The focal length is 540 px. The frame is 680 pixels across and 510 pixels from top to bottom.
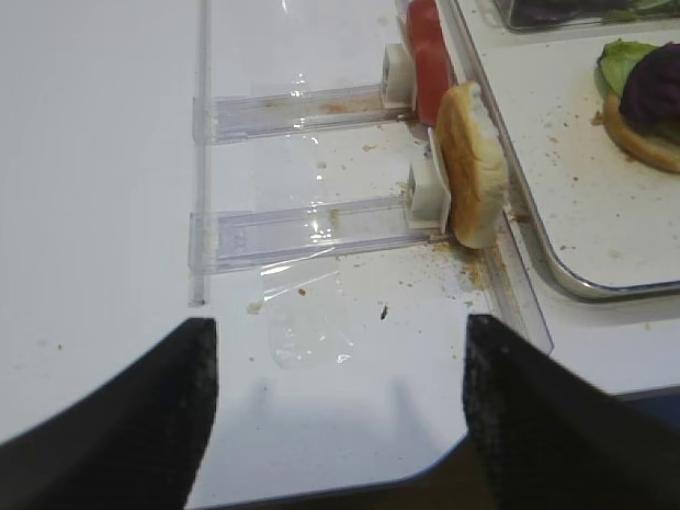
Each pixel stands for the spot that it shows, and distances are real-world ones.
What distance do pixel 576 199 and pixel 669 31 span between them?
0.191 m

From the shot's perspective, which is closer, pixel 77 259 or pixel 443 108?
pixel 443 108

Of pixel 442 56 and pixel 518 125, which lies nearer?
pixel 442 56

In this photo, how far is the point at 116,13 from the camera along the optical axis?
0.444 meters

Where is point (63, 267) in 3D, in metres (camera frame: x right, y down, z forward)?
(-0.164, 0.007, 0.320)

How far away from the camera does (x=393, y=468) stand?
0.260 metres

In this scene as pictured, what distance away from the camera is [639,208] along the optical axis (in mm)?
326

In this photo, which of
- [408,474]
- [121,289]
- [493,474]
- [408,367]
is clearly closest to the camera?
[493,474]

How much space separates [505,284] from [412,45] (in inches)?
6.13

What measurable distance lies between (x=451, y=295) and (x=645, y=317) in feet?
0.337

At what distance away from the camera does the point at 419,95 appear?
0.330m

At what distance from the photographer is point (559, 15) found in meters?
0.410

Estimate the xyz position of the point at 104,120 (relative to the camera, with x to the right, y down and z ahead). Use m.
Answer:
(-0.168, -0.096, 0.381)

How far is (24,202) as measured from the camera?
0.345 metres

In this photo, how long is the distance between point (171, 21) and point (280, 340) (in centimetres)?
29.8

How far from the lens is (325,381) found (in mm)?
282

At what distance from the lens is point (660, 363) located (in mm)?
282

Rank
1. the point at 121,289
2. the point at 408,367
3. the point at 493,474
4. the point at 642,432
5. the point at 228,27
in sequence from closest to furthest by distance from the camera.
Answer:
the point at 642,432
the point at 493,474
the point at 408,367
the point at 121,289
the point at 228,27

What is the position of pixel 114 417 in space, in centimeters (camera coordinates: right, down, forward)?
(-3.2, 2.3, 7.8)

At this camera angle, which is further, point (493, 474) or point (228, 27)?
point (228, 27)

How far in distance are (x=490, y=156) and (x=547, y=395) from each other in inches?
7.18

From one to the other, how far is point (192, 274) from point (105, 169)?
0.350 feet

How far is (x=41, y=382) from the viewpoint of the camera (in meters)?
0.285
